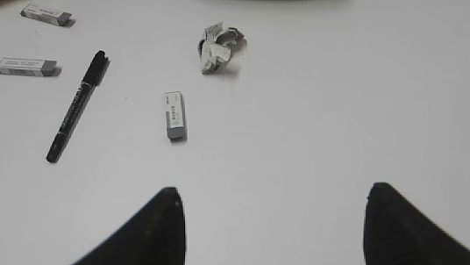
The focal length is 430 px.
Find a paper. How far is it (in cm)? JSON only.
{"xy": [215, 46], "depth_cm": 45.4}
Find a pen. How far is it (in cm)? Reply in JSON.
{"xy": [94, 72], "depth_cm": 44.2}
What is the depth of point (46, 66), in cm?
44.4
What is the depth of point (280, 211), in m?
0.366
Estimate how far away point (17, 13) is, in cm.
50.4
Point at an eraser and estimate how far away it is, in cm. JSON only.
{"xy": [44, 14], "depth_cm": 49.0}
